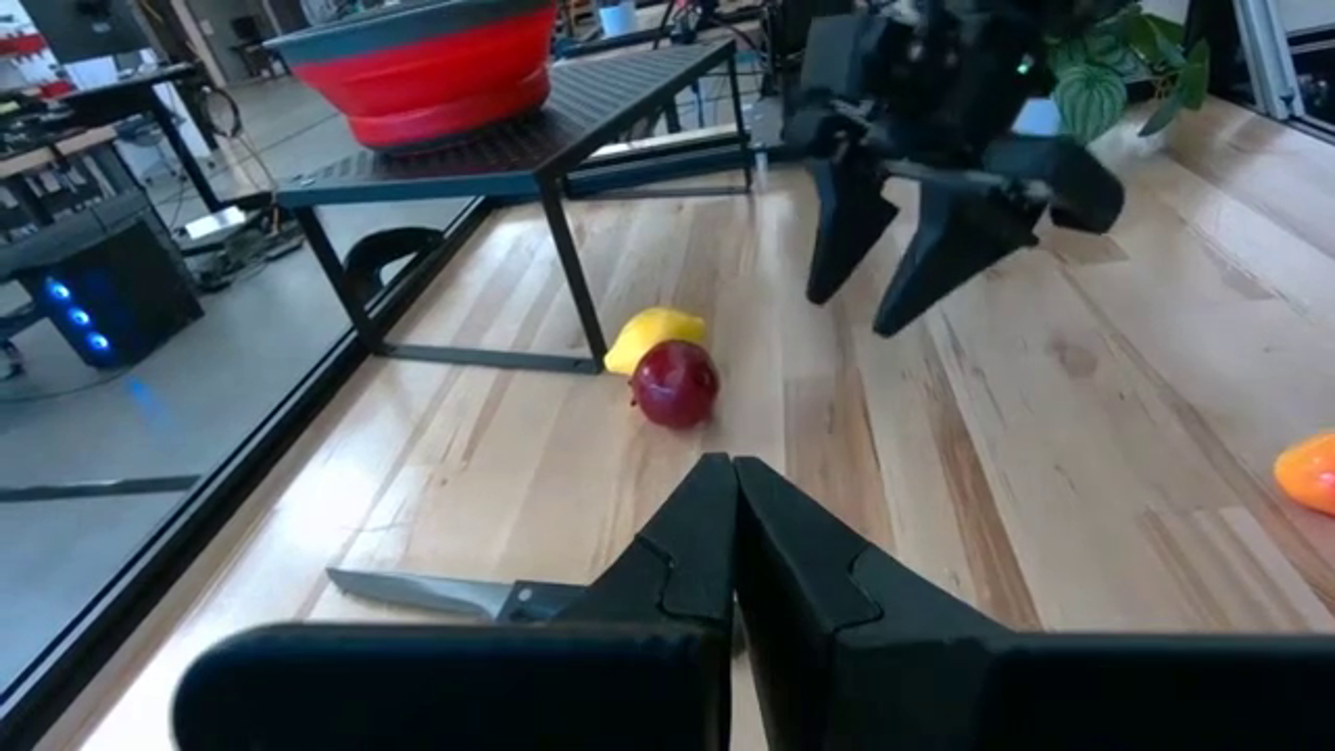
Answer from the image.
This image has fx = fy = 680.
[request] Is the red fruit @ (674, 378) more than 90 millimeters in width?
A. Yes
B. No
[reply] B
